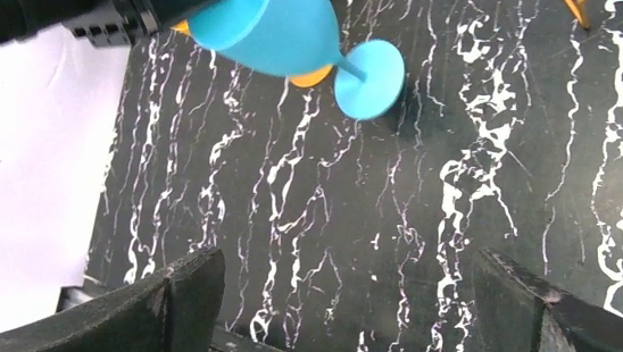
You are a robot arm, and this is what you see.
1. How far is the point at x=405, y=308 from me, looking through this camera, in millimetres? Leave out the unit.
436
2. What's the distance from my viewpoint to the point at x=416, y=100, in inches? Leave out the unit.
19
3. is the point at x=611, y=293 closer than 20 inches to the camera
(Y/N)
Y
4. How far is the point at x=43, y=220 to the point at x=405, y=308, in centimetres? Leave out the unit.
58
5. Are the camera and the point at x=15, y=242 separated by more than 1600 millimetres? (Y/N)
N
